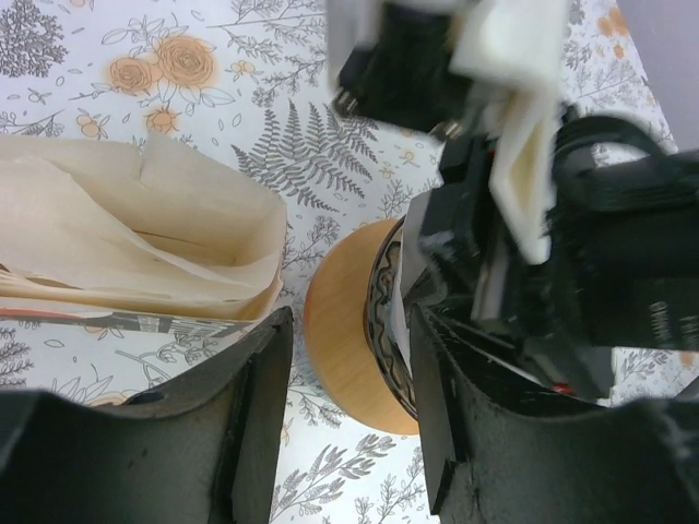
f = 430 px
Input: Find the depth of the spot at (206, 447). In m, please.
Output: 0.064 metres.
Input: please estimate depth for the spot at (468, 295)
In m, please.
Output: 0.136 metres.
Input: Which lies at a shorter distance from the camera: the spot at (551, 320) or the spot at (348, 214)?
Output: The spot at (551, 320).
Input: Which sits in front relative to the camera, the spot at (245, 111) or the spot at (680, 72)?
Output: The spot at (245, 111).
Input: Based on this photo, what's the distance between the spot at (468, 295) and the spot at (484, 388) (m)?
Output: 0.060 metres.
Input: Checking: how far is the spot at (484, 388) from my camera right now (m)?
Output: 0.079 metres.
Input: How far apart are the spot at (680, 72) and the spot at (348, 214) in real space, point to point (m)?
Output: 0.592 metres.
